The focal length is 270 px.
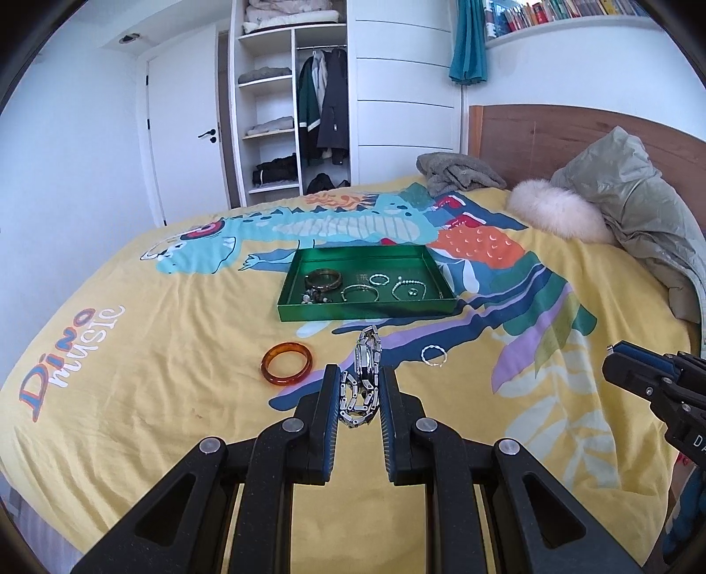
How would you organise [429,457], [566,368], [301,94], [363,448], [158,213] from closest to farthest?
[429,457] → [363,448] → [566,368] → [301,94] → [158,213]

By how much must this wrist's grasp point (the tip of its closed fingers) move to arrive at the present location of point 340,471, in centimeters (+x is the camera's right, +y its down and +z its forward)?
(-1.9, 14.5, 11.6)

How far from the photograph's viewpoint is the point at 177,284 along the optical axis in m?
0.55

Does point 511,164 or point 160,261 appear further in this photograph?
point 511,164

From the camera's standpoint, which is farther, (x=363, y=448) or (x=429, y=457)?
(x=363, y=448)

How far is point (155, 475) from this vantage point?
7.96 inches

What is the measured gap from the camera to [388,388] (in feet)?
0.33

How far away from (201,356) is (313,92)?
5.526ft

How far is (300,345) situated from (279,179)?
1.61 metres

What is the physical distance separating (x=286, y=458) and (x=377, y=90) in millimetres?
1769

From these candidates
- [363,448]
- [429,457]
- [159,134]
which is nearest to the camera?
[429,457]

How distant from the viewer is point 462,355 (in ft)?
1.23

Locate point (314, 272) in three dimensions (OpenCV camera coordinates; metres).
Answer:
(-0.092, -0.058, 0.556)

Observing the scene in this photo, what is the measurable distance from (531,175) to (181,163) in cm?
240.8

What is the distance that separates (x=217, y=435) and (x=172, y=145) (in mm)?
2396

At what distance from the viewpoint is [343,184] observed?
1.82 meters

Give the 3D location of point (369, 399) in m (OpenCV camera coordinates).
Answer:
(0.004, 0.044, 0.116)

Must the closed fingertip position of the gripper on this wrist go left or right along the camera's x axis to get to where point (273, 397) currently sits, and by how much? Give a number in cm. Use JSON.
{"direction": "left", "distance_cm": 11.2}

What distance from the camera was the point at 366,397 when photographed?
119 millimetres

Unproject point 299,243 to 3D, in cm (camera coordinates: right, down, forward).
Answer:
(-15.8, -15.2, 70.4)

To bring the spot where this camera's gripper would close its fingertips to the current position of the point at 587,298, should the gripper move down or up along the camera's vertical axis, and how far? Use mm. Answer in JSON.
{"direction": "up", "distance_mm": 38}

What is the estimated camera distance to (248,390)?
334mm

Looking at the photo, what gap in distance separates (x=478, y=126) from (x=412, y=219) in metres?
0.91

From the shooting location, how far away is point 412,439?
0.08 metres

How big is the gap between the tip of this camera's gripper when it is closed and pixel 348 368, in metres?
0.24

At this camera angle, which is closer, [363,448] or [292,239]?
[363,448]

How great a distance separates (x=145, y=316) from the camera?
0.46m
